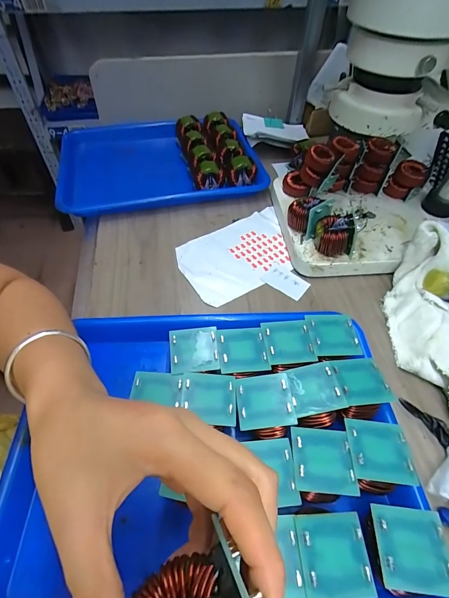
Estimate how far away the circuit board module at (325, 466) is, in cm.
24.4
